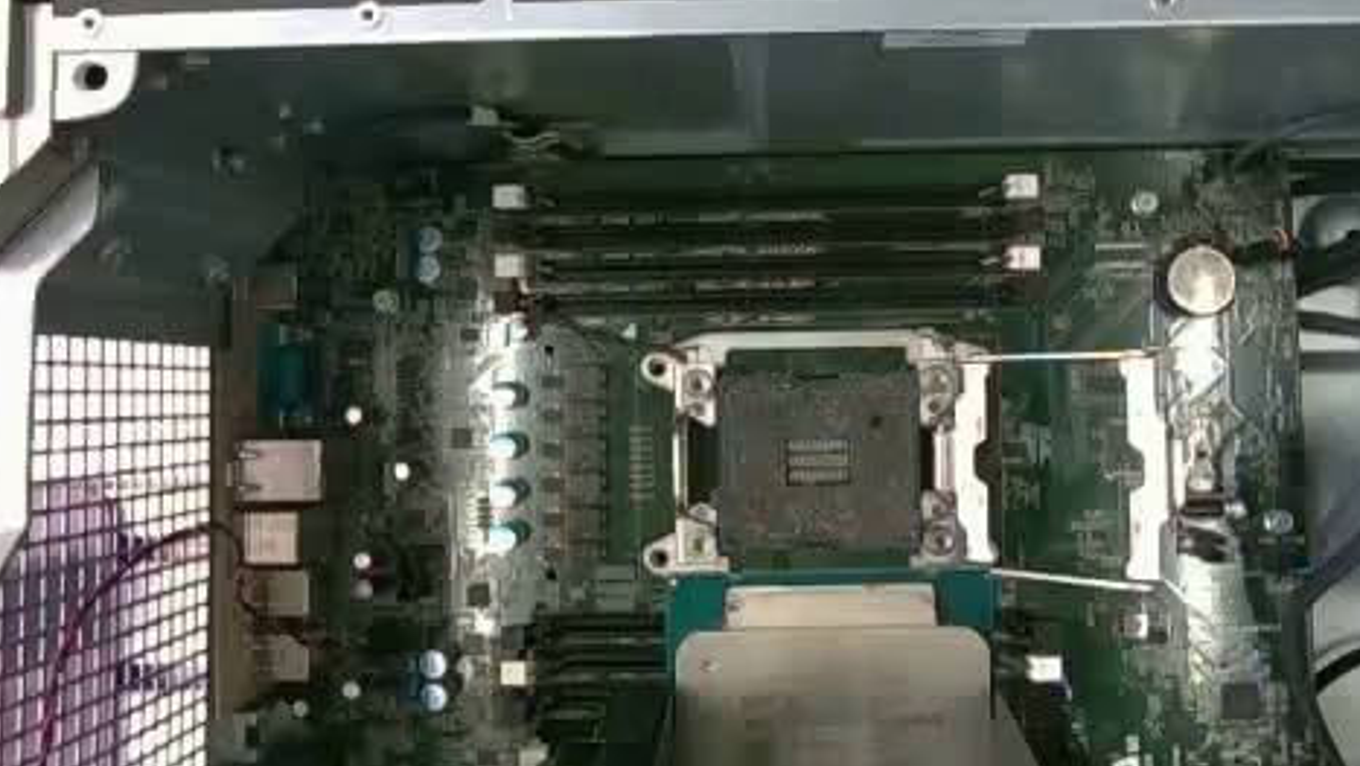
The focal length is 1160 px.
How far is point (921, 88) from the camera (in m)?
0.28
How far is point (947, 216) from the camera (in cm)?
34.3
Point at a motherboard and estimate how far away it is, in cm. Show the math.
Location: (583, 385)
Edge pixels: (241, 508), (1298, 489)
Size in pixels = √((1298 − 241)² + (508 − 489)²) = 1057 px
True size ≈ 30.1 cm
Depth = focal length × true size / size in pixels = 1160 × 30.1 / 1057 = 33.0 cm
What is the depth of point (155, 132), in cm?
23.5
